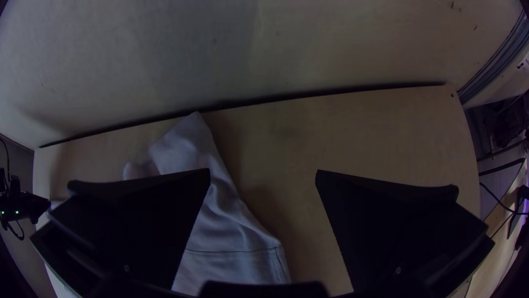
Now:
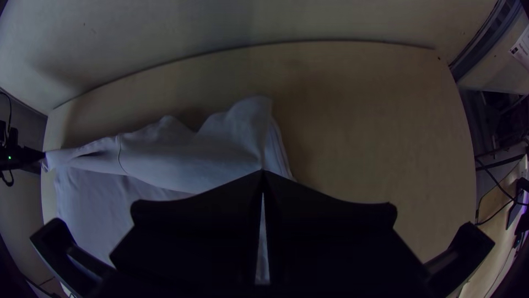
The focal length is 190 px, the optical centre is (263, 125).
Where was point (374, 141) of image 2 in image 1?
hidden
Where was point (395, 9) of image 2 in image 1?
[416, 48]
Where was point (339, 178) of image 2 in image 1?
[339, 265]
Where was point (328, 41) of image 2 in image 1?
[331, 92]
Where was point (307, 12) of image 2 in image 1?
[305, 60]
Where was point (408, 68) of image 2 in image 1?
[423, 119]
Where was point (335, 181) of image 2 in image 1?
[334, 269]
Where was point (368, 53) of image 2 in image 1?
[379, 106]
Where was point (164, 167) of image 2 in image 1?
hidden
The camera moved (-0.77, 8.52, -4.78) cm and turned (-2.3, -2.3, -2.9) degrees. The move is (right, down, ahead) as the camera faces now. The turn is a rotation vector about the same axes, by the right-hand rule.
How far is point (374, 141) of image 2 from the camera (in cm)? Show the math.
Match in image 1: hidden, so can't triangulate
Depth by eye ≈ 20.3 cm
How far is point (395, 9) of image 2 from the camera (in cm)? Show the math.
Match in image 1: (416, 48)
Lens distortion: too large to triangulate
Depth by eye ≈ 18.8 cm
